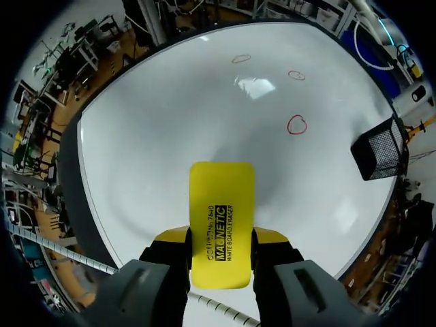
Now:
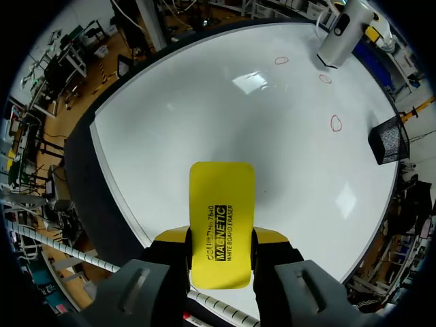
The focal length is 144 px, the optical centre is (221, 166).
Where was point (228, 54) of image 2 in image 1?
[186, 59]
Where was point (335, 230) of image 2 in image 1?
hidden
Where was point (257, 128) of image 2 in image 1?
[185, 130]
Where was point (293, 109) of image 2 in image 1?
[234, 109]
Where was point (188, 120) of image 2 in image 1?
[133, 124]
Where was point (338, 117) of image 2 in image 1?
[303, 118]
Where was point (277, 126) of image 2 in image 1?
[208, 128]
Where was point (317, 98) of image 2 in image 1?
[275, 96]
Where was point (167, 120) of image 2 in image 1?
[121, 123]
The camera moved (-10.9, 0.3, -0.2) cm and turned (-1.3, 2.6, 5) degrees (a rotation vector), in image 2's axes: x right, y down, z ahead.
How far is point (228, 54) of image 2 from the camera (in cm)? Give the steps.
In image 1: (186, 59)
Lens distortion: too large to triangulate
Depth ≈ 21.0 cm
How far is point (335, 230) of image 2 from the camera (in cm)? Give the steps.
In image 1: hidden, so can't triangulate
Depth ≈ 15.7 cm
